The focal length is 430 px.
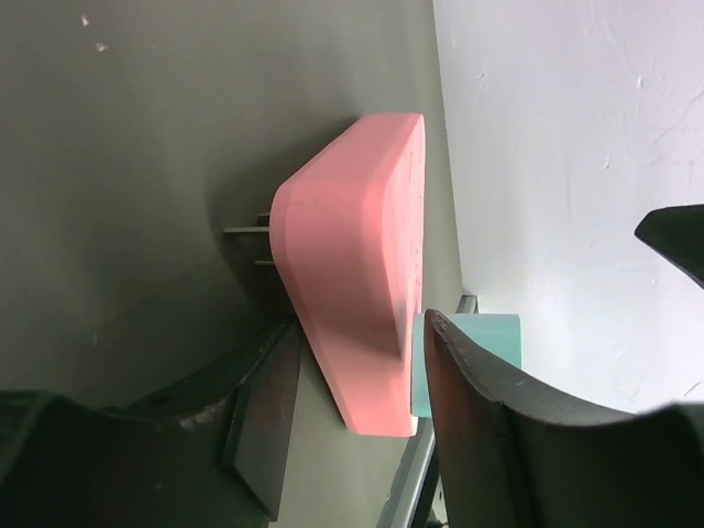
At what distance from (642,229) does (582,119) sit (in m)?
0.274

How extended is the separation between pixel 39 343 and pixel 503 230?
0.465m

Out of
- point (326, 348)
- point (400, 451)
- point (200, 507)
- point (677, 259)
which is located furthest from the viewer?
point (400, 451)

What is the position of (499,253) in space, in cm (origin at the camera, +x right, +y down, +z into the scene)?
(16.5, -1.3, 49.8)

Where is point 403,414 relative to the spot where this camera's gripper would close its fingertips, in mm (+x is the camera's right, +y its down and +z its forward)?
(17, 39, 18)

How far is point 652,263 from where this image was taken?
44.1 centimetres

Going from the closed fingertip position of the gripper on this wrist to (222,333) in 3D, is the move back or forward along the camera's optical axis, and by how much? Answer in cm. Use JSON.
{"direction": "back", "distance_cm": 2.2}

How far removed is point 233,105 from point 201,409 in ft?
0.322

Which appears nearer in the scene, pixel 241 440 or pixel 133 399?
pixel 241 440

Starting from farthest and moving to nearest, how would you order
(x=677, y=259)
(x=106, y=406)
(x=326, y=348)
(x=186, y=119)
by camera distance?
(x=677, y=259) > (x=326, y=348) > (x=186, y=119) > (x=106, y=406)

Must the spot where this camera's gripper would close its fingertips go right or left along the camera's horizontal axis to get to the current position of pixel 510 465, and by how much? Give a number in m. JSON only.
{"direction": "right", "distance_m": 0.021}

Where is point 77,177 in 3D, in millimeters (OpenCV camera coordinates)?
(-58, -18, 88)

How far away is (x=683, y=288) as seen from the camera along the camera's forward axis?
441mm

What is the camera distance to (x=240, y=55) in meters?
0.135

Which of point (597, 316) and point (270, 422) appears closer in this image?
point (270, 422)

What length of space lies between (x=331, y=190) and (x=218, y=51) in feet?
0.192

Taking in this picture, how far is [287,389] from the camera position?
12.2 cm

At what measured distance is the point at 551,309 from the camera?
1.655ft

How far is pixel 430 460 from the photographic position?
0.319 m

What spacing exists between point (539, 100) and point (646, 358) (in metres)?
0.316

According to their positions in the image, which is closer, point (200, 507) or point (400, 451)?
point (200, 507)

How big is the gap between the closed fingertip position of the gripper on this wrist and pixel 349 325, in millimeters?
21

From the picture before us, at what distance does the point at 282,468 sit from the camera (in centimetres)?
11.7

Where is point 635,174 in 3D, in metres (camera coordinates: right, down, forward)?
(0.269, -0.088, 0.411)

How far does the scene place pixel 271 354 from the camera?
10.3cm

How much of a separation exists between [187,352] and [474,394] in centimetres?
7.6

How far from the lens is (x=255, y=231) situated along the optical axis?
0.133 meters
